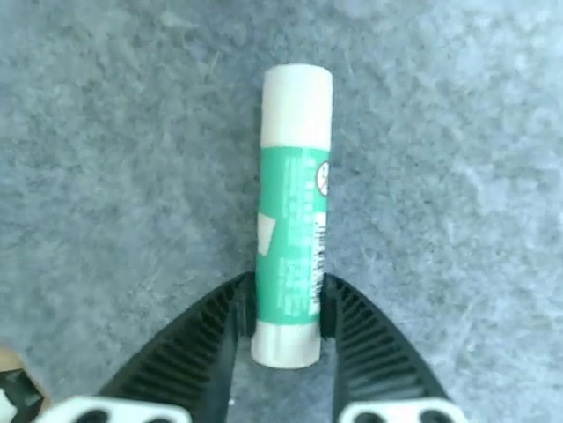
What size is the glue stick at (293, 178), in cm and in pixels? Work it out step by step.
Actual span ~ 8.0 cm
Opposite edges: (285, 367), (299, 64)
Span in the image = sqrt((299 - 285)**2 + (367 - 64)**2) = 303 px
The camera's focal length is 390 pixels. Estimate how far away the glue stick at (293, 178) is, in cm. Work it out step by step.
Depth = focal length * actual span / span in the image = 390 * 8.0 / 303 = 10.3 cm
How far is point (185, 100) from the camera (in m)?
0.129
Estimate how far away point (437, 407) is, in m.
0.074
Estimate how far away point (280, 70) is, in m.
0.103
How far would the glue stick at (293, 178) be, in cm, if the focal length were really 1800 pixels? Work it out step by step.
Depth = focal length * actual span / span in the image = 1800 * 8.0 / 303 = 47.5 cm
